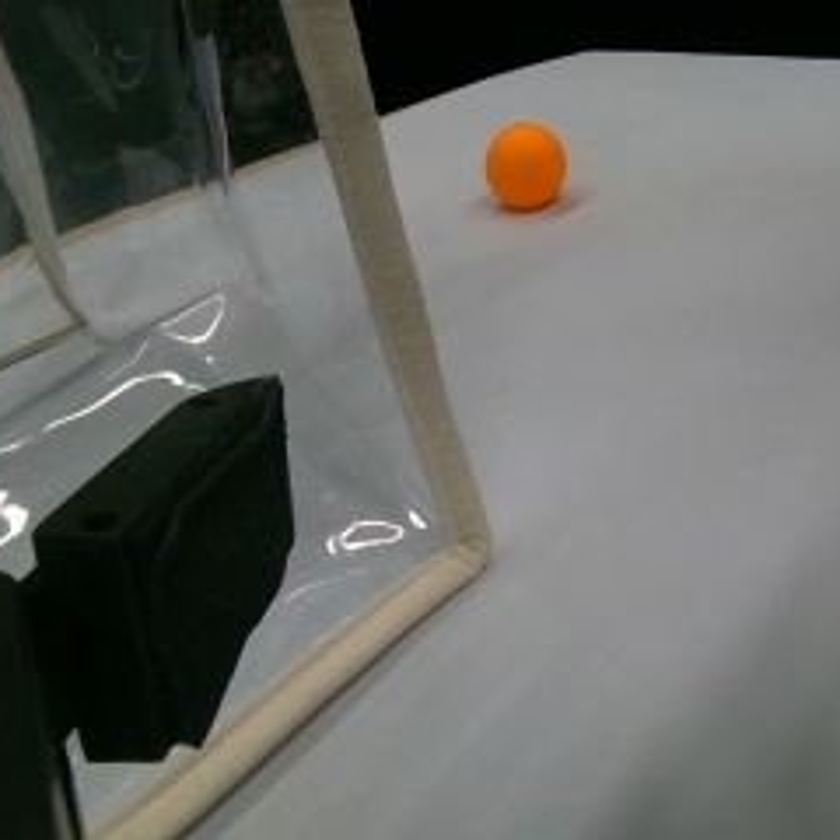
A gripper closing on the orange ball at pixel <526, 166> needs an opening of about 38 mm.
